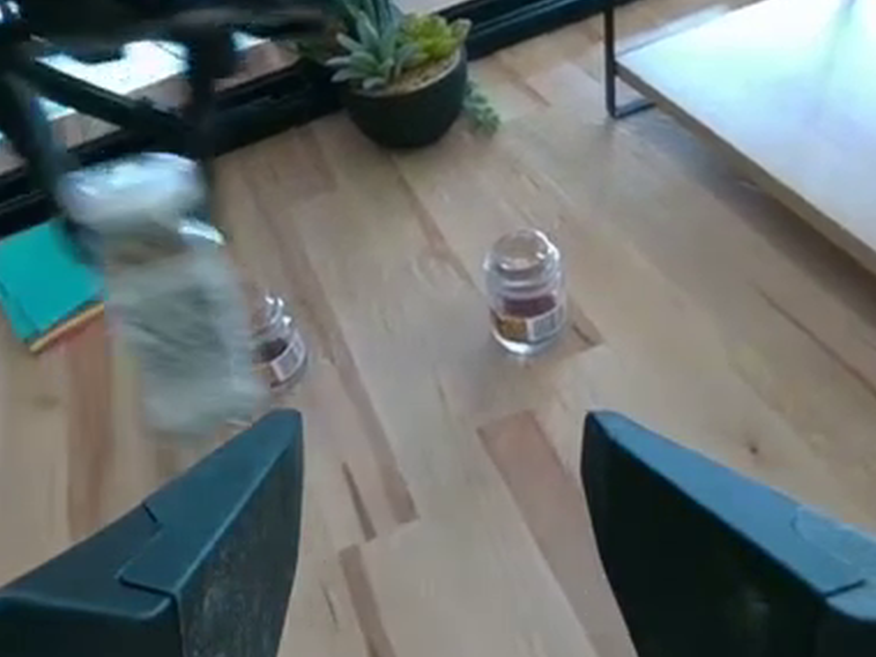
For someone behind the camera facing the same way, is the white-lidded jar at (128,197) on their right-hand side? no
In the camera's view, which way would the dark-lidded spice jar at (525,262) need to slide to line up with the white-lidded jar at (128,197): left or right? left
